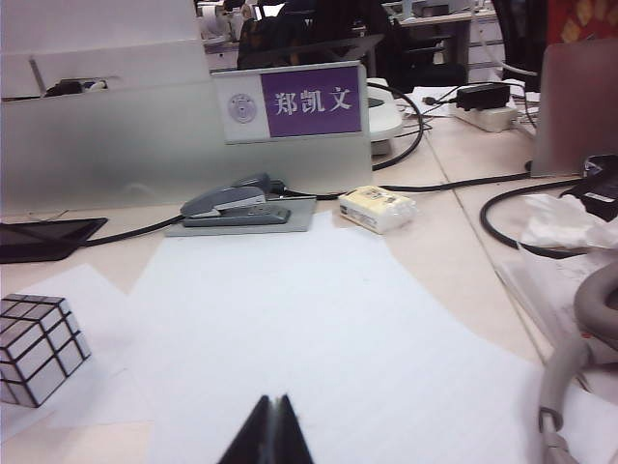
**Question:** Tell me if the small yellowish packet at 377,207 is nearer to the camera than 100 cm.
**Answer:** Yes.

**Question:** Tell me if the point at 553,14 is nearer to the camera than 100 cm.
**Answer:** Yes.

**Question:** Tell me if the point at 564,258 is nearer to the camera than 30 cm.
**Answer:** No.

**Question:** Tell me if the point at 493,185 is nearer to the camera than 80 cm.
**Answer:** Yes.

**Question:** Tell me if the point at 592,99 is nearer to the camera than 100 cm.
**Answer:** Yes.

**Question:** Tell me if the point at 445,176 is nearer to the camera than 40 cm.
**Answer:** No.

